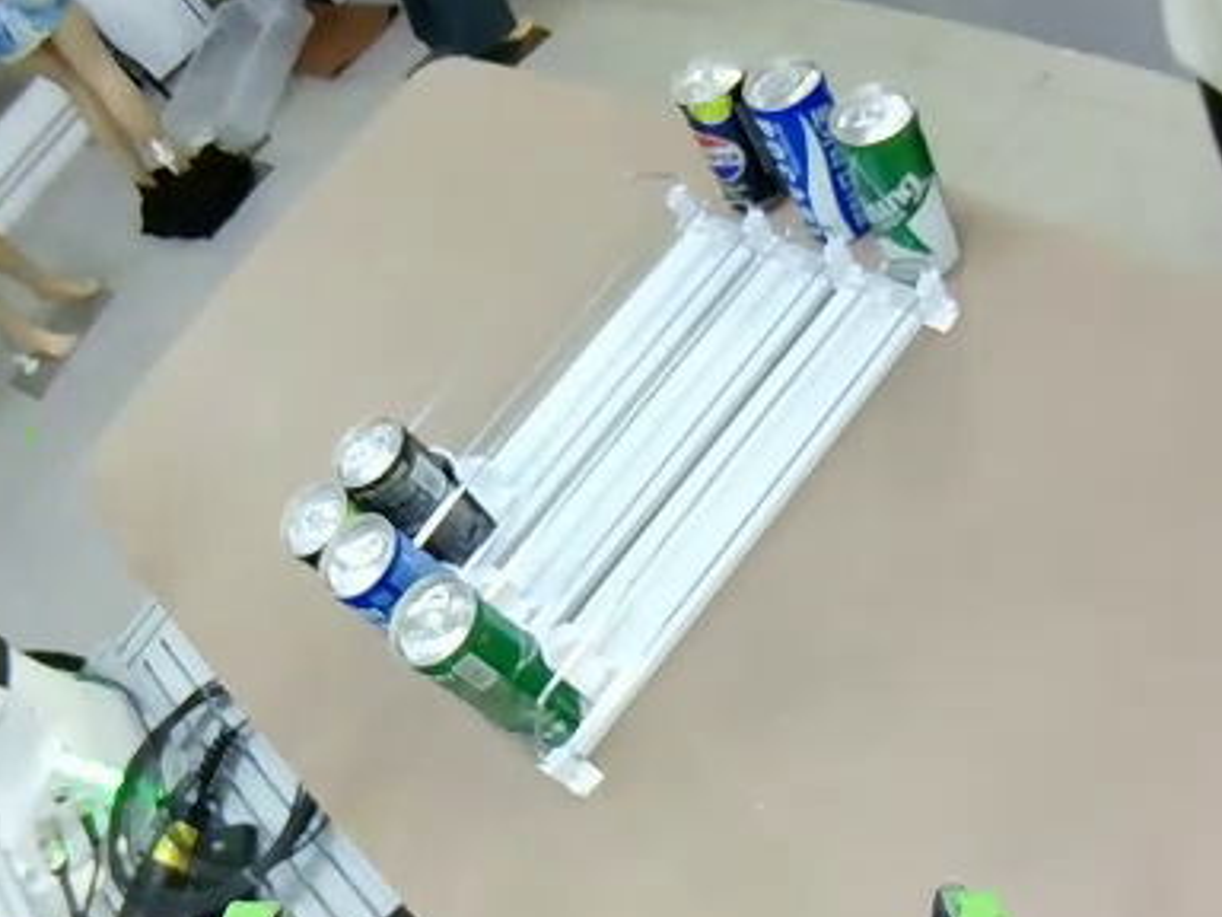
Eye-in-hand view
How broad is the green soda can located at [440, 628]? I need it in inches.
1.9 inches
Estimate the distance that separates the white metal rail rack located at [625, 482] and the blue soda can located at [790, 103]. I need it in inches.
10.4 inches
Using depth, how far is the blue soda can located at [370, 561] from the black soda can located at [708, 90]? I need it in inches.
15.3 inches
